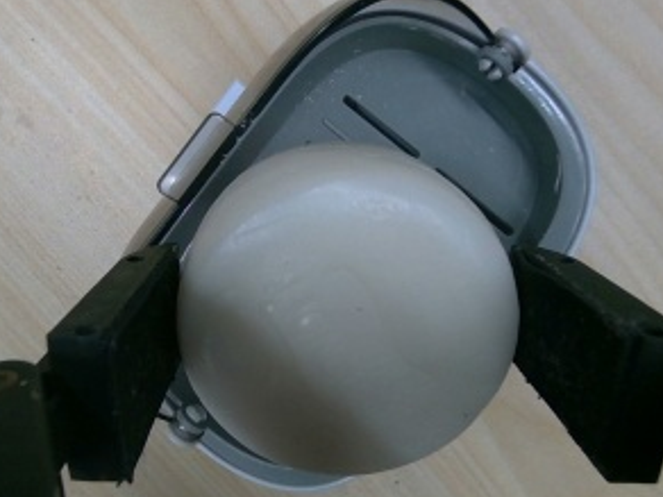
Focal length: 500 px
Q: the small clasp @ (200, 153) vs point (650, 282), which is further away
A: Point (650, 282) is more distant.
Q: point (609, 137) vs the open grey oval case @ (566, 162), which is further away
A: Point (609, 137) is more distant.
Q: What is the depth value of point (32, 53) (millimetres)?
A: Maybe 152 millimetres.
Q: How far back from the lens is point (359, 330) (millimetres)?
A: Approximately 76 millimetres.
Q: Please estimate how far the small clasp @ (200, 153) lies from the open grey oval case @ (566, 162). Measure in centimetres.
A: About 8.9 centimetres, straight-line.
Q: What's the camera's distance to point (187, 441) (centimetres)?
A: Its depth is about 11.4 centimetres.
